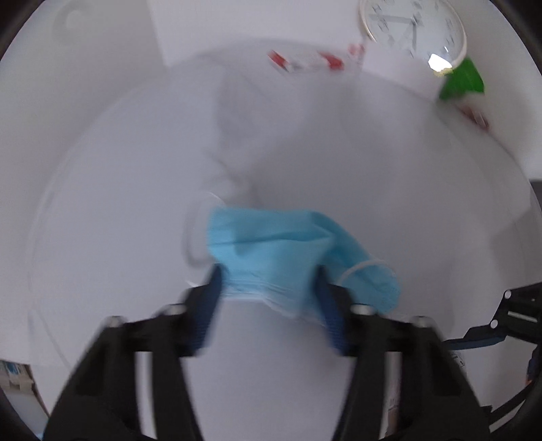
the blue face mask @ (271,244)-the point at (244,325) closer to camera: blue face mask @ (271,244)
camera-to-point at (435,230) distance (cm): 17
camera-to-point at (106,296) distance (cm): 15
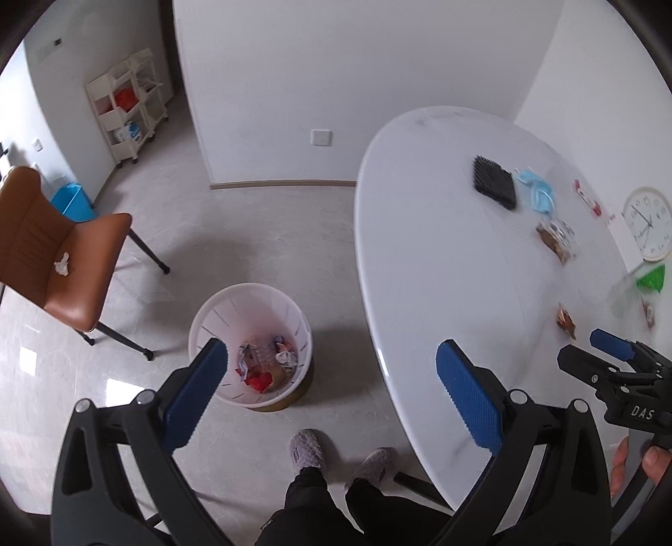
the point at (343,295)-the point at (198,336) closer to camera: point at (198,336)
camera-to-counter @ (441,261) distance (cm): 34
camera-to-mask @ (536,191) distance (cm): 43
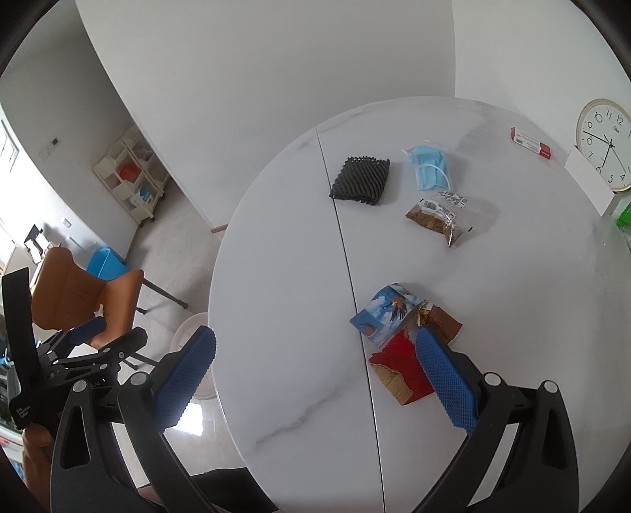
the blue printed wrapper @ (385,312)-the blue face mask @ (430,168) closer to camera: blue printed wrapper
camera-to-point at (220,98) distance (cm): 90
camera-to-point at (475,337) distance (cm): 27
